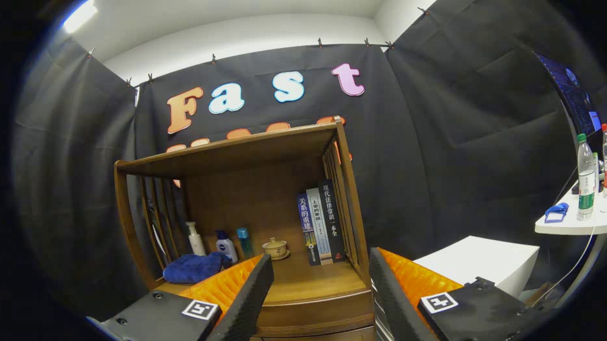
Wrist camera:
Estimate how far from the lens the bench near <312, 282> is. [feet]
1.5ft
Is distance camera to point <406, 145> smaller than 3.1ft?
No
how about point <249, 103>, is it farther than 10ft from the camera
No
Which is nearest the camera out of the drawer near <317, 310> and point <303, 211>?
The drawer near <317, 310>
Which is farther away in this picture, point <358, 135> or point <182, 39>?
Point <182, 39>
From the camera, how far is point <263, 61> (feet)?
4.3ft
